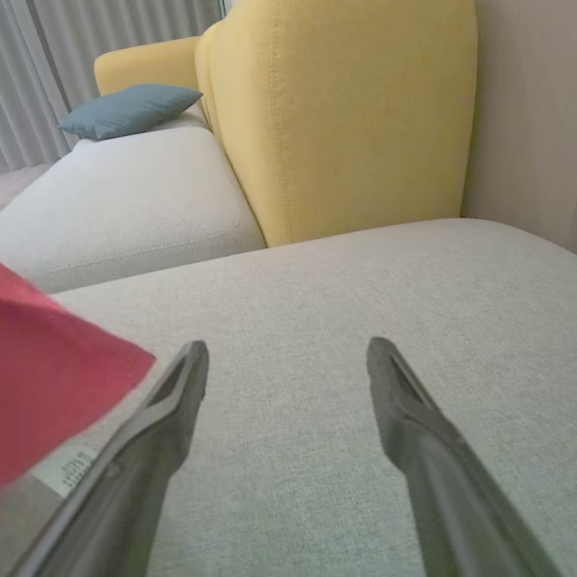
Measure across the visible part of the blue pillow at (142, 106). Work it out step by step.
Physical size ≈ 56.8 cm
Endpoints: (66, 132), (194, 90)
Size in pixels = sqrt((194 - 66)^2 + (132 - 90)^2) = 135 px
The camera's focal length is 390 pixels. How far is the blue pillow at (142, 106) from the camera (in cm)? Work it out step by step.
Depth = focal length * physical size / size in pixels = 390 * 56.8 / 135 = 164.1 cm
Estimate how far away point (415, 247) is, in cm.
42.2
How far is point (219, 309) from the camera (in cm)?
35.3
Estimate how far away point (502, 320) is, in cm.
30.2
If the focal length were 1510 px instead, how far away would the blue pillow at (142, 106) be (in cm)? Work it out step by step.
Depth = focal length * physical size / size in pixels = 1510 * 56.8 / 135 = 635.3 cm
